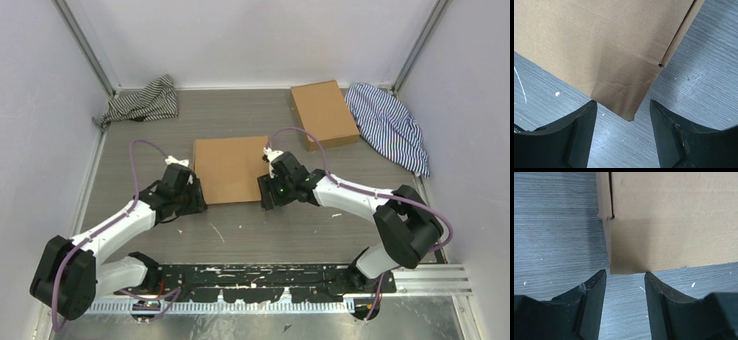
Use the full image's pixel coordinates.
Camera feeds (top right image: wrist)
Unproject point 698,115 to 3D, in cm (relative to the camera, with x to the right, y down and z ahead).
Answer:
(9.1, 3.6, 16.7)

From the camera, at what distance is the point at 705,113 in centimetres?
16.5

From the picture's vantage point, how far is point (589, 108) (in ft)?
0.396

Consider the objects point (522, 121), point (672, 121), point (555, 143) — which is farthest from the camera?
point (522, 121)

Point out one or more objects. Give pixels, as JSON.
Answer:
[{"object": "box", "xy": [605, 52]}]

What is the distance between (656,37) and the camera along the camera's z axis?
0.106 meters

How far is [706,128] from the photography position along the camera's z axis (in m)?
0.071

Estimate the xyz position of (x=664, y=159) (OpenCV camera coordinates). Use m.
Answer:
(0.029, 0.054, 0.099)

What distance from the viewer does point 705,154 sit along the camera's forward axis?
5.3cm

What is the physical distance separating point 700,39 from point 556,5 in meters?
0.138

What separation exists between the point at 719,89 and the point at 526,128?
0.318 meters

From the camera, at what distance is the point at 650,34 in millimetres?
106

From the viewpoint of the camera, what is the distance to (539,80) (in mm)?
213

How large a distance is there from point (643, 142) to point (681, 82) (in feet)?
0.339

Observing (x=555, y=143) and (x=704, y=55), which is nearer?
(x=555, y=143)

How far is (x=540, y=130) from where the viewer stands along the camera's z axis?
0.070m

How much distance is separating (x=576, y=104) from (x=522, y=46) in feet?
0.349

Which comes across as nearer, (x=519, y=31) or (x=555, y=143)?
(x=555, y=143)
